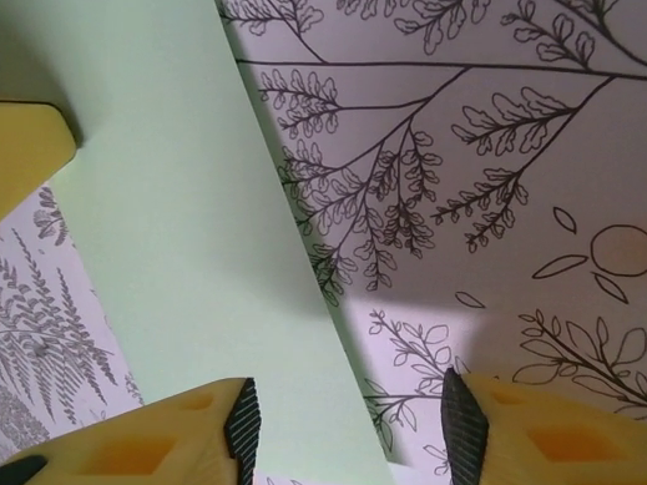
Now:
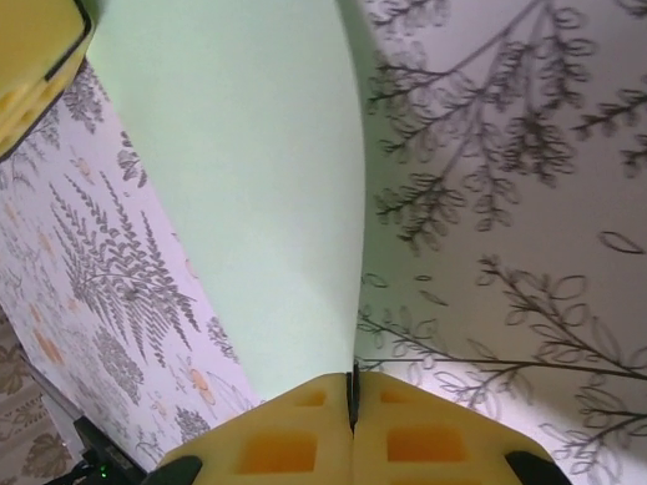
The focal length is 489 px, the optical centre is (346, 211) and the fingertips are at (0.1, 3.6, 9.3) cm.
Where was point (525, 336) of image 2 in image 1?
[408, 374]
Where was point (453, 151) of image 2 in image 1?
[346, 228]
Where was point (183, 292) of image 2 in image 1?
[100, 346]
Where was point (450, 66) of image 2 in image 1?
[341, 164]
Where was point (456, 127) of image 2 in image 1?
[348, 210]
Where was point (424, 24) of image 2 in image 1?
[320, 130]
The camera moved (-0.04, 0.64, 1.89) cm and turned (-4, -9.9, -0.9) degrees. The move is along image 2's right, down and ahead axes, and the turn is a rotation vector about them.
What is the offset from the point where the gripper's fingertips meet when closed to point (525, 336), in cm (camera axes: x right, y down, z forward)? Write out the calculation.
Match in image 1: (408, 374)
Lens distortion: small
With the camera's turn undone = (408, 374) rotated by (4, 9.9, 0.9) degrees = (492, 344)
Disparity in x = 492 - 525 = -33 px
Pixels from centre = 492 - 346 = 146 px
Depth = (focal length * move right - pixels from centre * move ahead) / disparity = (489 * (-0.04) - 146 * 1.89) / (-33) = (-19.56 - 275.94) / (-33) = -295.5 / (-33) = 9.0 cm
Right of the camera = (x - centre x) * depth / focal length = (525 - 346) * 9.0 / 489 = 3.3 cm
Down from the camera = (y - centre y) * depth / focal length = (336 - 211) * 9.0 / 489 = 2.3 cm
Offset = (right, down, depth) - fingertips = (3.3, 2.3, 9.0) - (0.1, 3.6, 9.3) = (3.2, -1.3, -0.3) cm
Would the fingertips close on that exact spot? maybe
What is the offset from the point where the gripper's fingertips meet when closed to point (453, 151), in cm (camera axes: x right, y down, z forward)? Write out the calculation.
Match in image 1: (346, 228)
Lens distortion: small
With the camera's turn undone = (346, 228) rotated by (4, 9.9, 0.9) degrees = (431, 194)
Disparity in y = 194 - 151 = 43 px
Pixels from centre = 194 - 211 = -17 px
Depth = (focal length * move down - pixels from centre * move ahead) / disparity = (489 * 0.64 - (-17) * 1.89) / 43 = (312.96 - (-32.13)) / 43 = 345.09 / 43 = 8.0 cm
Right of the camera = (x - centre x) * depth / focal length = (453 - 346) * 8.0 / 489 = 1.8 cm
Down from the camera = (y - centre y) * depth / focal length = (151 - 211) * 8.0 / 489 = -1.0 cm
Offset = (right, down, depth) - fingertips = (1.8, -1.0, 8.0) - (0.1, 3.6, 9.3) = (1.7, -4.6, -1.3) cm
Would the fingertips close on that exact spot? no
